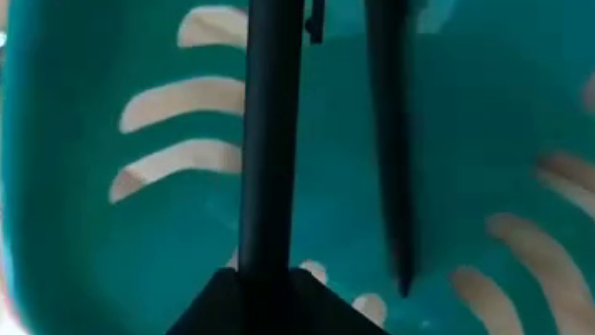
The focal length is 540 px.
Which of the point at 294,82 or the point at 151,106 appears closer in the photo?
the point at 294,82

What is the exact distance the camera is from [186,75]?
0.689ft

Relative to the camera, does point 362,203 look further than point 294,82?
Yes

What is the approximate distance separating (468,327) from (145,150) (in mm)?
144

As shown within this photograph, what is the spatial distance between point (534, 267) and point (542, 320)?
0.02 m

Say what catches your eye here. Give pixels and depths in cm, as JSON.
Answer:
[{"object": "dark pen", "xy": [267, 83], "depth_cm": 9.2}]

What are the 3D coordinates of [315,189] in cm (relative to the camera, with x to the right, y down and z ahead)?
(0.6, 0.9, 21.1)

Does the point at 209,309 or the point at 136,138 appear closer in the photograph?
the point at 209,309

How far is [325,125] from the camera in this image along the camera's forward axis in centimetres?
20.2

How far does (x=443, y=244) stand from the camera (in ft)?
0.67

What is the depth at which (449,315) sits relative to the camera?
0.694 ft

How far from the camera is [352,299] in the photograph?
222 mm

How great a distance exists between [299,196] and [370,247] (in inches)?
1.33

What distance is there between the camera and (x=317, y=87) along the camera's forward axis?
7.78 inches

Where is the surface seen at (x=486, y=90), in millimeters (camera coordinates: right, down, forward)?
(59, -24, 182)

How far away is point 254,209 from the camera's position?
9.5cm

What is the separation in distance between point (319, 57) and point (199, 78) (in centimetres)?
4.8

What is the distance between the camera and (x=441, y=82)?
0.18 metres
